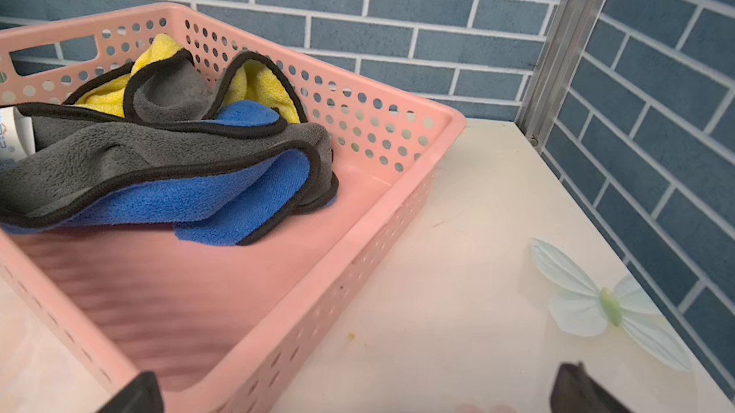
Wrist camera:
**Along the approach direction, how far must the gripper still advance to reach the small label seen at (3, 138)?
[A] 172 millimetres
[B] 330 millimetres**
A

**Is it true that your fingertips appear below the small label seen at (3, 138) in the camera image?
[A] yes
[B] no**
A

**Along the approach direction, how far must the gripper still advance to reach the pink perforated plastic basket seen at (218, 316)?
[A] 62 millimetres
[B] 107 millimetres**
B

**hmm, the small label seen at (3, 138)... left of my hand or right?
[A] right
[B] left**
B

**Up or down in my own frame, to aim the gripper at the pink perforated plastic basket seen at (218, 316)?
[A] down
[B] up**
A

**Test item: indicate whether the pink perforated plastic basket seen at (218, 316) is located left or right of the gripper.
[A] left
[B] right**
A

